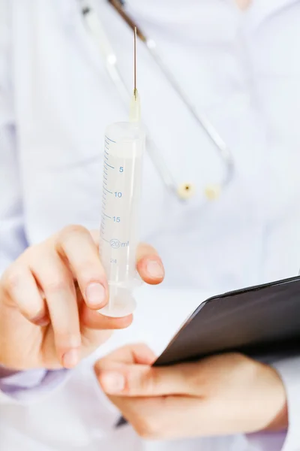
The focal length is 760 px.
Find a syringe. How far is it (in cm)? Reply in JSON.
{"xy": [121, 207], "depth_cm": 45.0}
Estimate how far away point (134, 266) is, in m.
0.478
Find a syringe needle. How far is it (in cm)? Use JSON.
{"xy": [136, 94], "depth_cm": 43.4}
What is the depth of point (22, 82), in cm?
59.4
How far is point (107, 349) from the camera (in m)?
0.583
